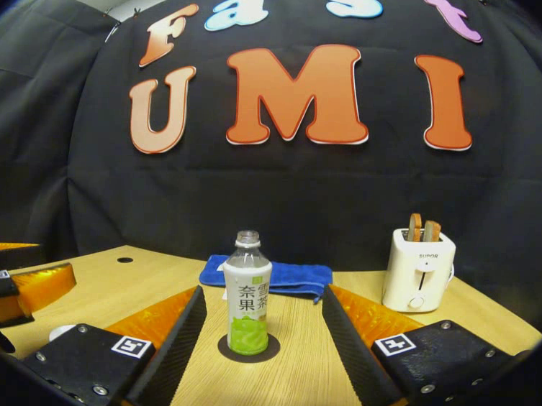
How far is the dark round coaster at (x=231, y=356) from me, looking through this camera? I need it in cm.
Approximately 24.1 cm.
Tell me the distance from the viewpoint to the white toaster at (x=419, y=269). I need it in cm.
That's 30.7 cm.
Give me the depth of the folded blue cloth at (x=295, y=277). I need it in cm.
49.0 cm, roughly.
